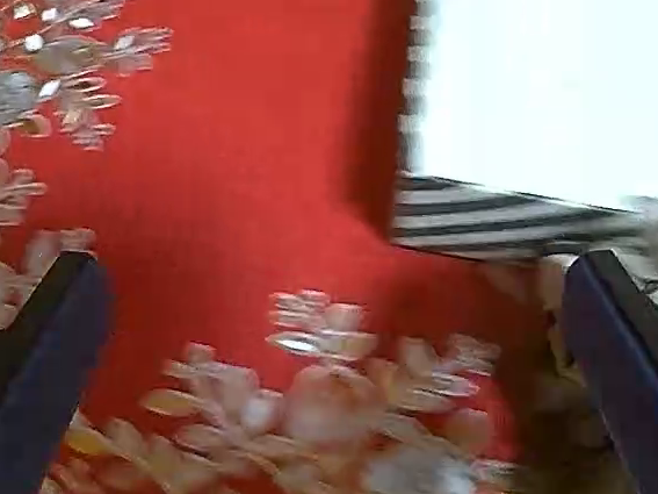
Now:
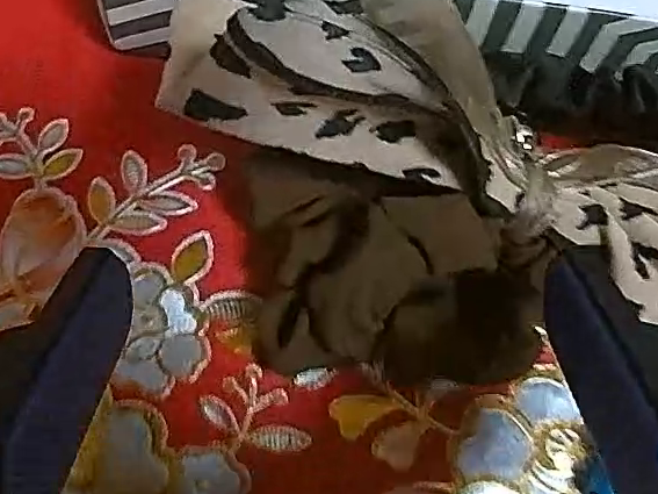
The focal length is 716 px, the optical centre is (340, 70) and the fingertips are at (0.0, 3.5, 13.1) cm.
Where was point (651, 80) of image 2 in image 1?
out of view
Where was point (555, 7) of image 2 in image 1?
out of view
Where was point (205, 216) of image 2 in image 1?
[482, 398]
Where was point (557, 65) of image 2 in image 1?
out of view
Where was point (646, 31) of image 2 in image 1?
out of view
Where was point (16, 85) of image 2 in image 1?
[302, 269]
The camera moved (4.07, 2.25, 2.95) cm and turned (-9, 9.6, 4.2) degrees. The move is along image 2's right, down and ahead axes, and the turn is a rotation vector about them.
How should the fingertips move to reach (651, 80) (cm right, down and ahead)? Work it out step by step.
In image 1: out of view, so can't triangulate
Depth ≈ 16.3 cm
Right of the camera ≈ 7.6 cm
Down from the camera ≈ 0.2 cm
Offset = (right, down, depth) − fingertips = (7.6, 0.2, 16.3) − (0.0, 3.5, 13.1) = (7.6, -3.3, 3.2) cm
Is that point where the fingertips would close? no
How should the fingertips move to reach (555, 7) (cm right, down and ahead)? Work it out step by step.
In image 1: out of view, so can't triangulate
Depth ≈ 14.5 cm
Right of the camera = (x − centre x) × depth / focal length = (555 − 340) × 14.5 / 716 = 4.4 cm
Down from the camera = (y − centre y) × depth / focal length = (7 − 70) × 14.5 / 716 = -1.3 cm
Offset = (right, down, depth) − fingertips = (4.4, -1.3, 14.5) − (0.0, 3.5, 13.1) = (4.4, -4.8, 1.4) cm
Is that point where the fingertips would close? no
